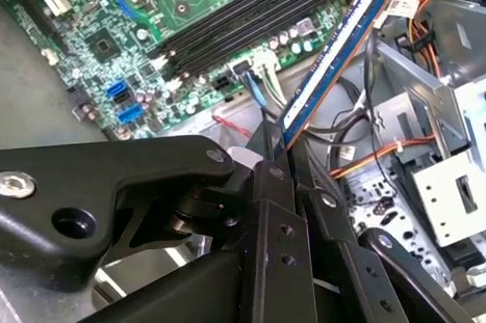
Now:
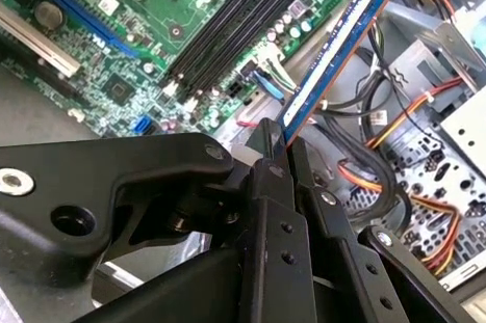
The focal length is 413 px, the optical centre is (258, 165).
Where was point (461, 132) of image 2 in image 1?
[428, 188]
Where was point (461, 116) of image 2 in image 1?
[432, 174]
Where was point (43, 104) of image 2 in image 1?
[16, 33]
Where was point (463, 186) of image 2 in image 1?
[406, 236]
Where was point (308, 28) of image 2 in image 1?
[309, 48]
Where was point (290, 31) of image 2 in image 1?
[292, 46]
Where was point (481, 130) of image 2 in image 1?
[445, 191]
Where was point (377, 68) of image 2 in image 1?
[361, 105]
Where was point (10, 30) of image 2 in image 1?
out of view
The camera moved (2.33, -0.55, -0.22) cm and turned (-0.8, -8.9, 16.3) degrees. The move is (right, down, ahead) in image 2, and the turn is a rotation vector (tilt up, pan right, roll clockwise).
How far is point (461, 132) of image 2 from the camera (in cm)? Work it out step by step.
In image 1: (428, 188)
Lens distortion: small
Without the rotation = (428, 188) rotated by (0.8, 8.9, -16.3) degrees = (507, 122)
Disparity in x = 507 − 461 = 46 px
Pixels from centre = 507 − 258 = 249 px
Depth = (focal length × move right − pixels from centre × move ahead) ÷ disparity = (413 × 2.33 − 249 × (-0.22)) ÷ 46 = (962.29 − (-54.78)) ÷ 46 = 1017.07 ÷ 46 = 22.1 cm
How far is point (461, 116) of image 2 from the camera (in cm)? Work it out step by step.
In image 1: (432, 174)
Lens distortion: small
Without the rotation = (432, 174) rotated by (0.8, 8.9, -16.3) degrees = (507, 106)
Disparity in x = 507 − 461 = 46 px
Pixels from centre = 507 − 258 = 249 px
Depth = (focal length × move right − pixels from centre × move ahead) ÷ disparity = (413 × 2.33 − 249 × (-0.22)) ÷ 46 = (962.29 − (-54.78)) ÷ 46 = 1017.07 ÷ 46 = 22.1 cm
